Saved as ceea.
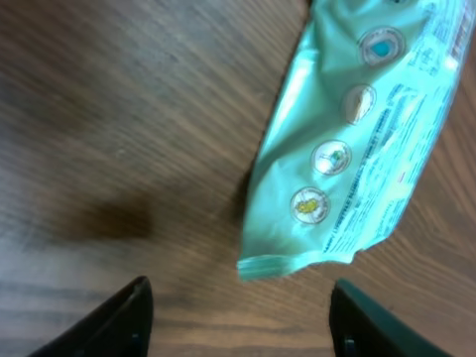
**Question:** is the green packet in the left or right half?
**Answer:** right

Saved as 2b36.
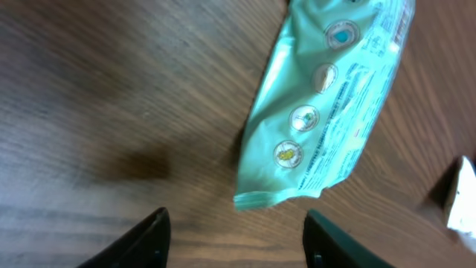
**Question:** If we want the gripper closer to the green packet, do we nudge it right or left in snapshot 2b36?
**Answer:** right

